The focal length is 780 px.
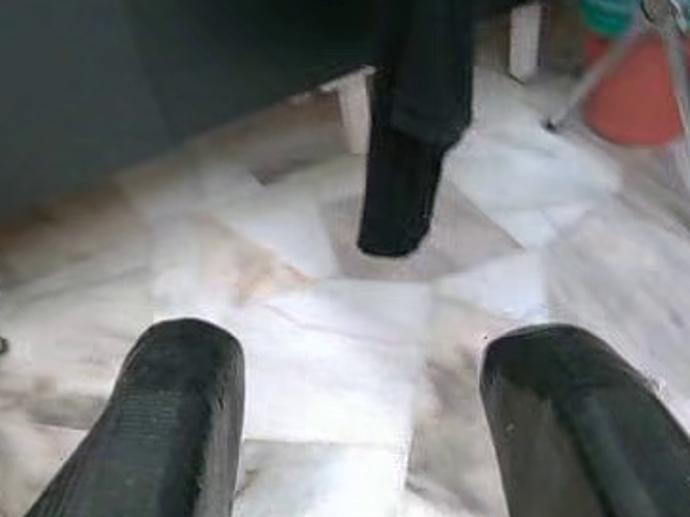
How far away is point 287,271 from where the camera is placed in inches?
49.23

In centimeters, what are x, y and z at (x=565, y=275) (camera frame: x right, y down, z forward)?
(33.5, 2.7, 117.2)

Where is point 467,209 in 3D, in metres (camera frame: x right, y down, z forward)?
(0.206, -0.081, 1.307)

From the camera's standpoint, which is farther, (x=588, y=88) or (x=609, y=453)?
(x=588, y=88)

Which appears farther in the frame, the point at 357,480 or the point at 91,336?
the point at 91,336

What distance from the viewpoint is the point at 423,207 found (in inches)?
37.97

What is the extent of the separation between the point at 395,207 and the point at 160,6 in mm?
416

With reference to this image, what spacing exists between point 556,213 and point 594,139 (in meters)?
0.220

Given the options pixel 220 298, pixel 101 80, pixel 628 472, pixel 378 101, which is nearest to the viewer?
pixel 628 472

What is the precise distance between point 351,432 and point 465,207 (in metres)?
0.481

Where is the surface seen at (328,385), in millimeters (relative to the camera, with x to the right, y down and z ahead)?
(-22, 180, 1070)

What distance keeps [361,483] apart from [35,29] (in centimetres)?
70.4

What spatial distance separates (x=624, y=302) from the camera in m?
1.119

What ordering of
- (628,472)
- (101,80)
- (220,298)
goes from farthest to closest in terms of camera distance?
(220,298)
(101,80)
(628,472)

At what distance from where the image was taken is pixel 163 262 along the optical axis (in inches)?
51.67

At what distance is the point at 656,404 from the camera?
0.257ft

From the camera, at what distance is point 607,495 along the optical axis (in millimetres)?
66

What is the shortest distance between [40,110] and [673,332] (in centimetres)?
91.8

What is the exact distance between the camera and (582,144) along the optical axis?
1.400 metres

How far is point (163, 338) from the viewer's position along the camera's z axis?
9.1cm

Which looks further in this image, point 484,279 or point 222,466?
point 484,279

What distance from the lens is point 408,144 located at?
0.897 metres

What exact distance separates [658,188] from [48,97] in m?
0.961
